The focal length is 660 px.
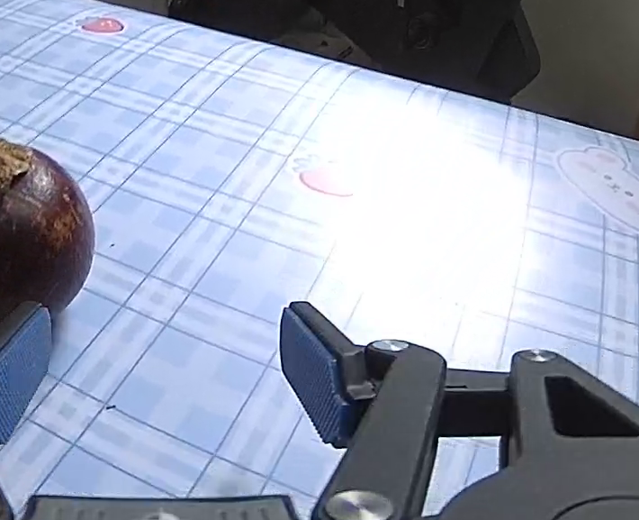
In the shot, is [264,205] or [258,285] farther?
[264,205]

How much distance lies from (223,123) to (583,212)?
0.161 m

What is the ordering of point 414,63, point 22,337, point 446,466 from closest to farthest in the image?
point 22,337
point 446,466
point 414,63

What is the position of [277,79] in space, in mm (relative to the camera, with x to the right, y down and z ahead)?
(-19, -88, 323)

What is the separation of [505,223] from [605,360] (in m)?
0.071

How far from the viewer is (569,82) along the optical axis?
1.107 metres

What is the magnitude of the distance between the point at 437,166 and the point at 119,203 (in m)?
0.133

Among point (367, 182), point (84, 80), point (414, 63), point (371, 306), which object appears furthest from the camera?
point (414, 63)

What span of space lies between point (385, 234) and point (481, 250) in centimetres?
3.7

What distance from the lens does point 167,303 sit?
21.1cm

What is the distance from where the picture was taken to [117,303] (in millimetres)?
207

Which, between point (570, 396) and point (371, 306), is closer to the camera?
point (570, 396)

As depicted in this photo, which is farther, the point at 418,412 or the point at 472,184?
the point at 472,184

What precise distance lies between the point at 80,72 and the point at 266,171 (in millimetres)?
120

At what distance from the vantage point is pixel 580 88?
1098 millimetres

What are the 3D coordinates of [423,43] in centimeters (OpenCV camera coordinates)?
(15.3, -29.1, 89.7)

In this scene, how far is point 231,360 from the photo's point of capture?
0.198 m

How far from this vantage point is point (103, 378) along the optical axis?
0.187 meters

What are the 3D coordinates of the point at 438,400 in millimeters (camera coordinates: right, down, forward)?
(16, 19, 88)

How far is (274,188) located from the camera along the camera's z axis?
0.848 ft

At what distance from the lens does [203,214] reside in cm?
24.3

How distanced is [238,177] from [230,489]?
132 millimetres

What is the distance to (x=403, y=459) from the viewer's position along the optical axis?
0.074 metres
